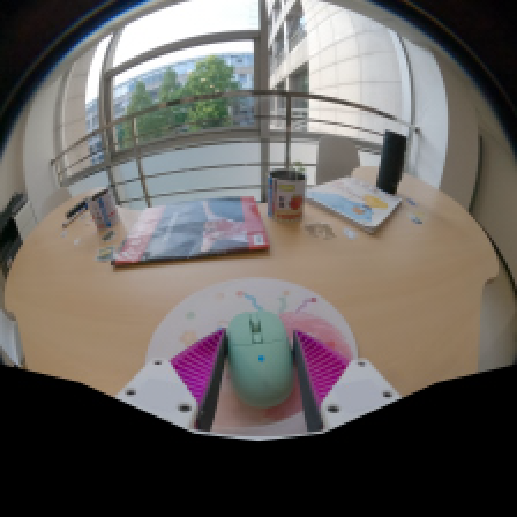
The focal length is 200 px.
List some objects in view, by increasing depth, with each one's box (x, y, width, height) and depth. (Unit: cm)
- round mouse pad: [145, 277, 213, 159], 23.0 cm
- tin can: [268, 168, 39, 54], 33.3 cm
- tin can: [88, 189, 32, 42], 35.4 cm
- red and gray magazine: [111, 196, 159, 69], 35.9 cm
- white book: [307, 178, 95, 55], 42.4 cm
- black cylindrical speaker: [376, 132, 30, 62], 48.5 cm
- gray chair: [316, 136, 44, 49], 115.1 cm

